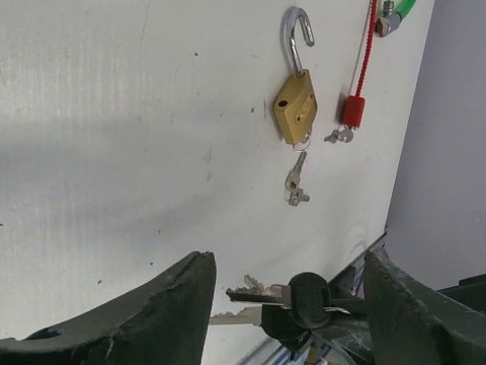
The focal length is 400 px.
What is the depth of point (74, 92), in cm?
16.6
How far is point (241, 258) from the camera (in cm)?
32.7
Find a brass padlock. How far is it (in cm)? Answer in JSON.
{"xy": [294, 105], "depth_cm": 30.3}
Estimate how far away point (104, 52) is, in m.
0.17
